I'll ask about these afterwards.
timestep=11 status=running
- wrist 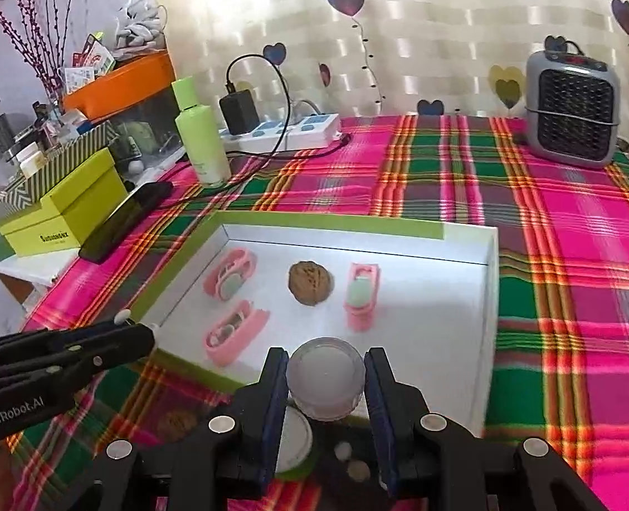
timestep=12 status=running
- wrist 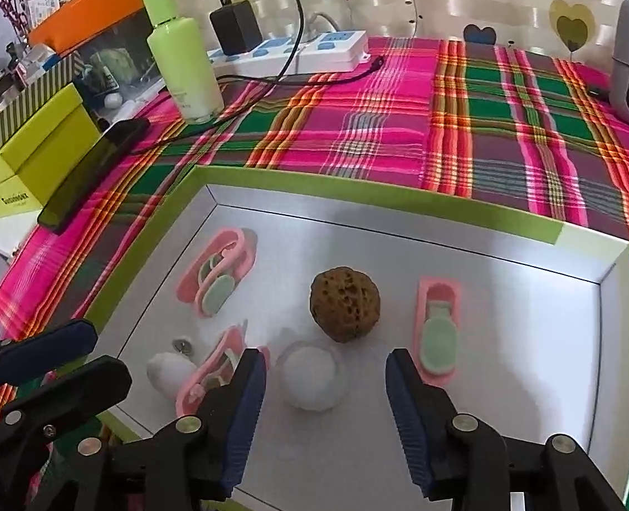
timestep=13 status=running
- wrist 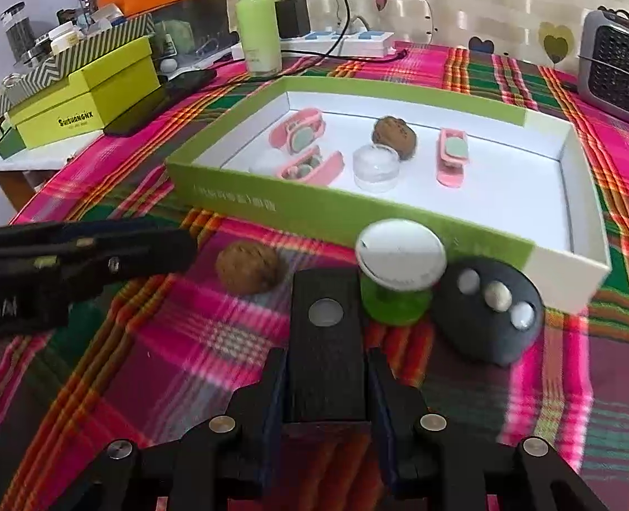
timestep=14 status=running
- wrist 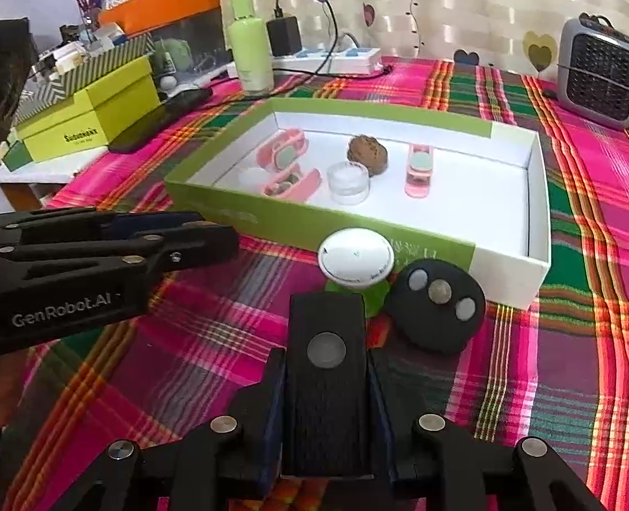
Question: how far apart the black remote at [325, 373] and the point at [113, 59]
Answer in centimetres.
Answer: Straight line: 56.8 centimeters.

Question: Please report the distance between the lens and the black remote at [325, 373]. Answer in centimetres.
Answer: I'd say 10.5 centimeters.

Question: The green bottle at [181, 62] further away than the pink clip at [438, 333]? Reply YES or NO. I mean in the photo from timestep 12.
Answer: YES

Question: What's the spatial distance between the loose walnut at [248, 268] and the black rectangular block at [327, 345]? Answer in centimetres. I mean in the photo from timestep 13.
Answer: Close to 5.5 centimeters.

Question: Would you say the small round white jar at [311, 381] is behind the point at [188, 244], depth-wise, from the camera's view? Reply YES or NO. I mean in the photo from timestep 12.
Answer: NO

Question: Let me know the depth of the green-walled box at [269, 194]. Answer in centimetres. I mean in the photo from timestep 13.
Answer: 16.9 centimeters, roughly.

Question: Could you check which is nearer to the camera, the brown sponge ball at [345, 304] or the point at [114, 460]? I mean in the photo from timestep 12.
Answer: It looks like the point at [114, 460] is nearer.

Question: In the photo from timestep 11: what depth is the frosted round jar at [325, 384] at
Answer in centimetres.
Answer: I'd say 10.9 centimeters.

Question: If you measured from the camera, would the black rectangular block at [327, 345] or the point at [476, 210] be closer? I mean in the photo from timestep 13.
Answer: It looks like the black rectangular block at [327, 345] is nearer.

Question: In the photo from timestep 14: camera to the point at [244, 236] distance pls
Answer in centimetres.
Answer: Approximately 22.1 centimeters.

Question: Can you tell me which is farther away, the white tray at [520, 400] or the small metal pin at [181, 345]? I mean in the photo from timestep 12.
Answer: My answer is the small metal pin.

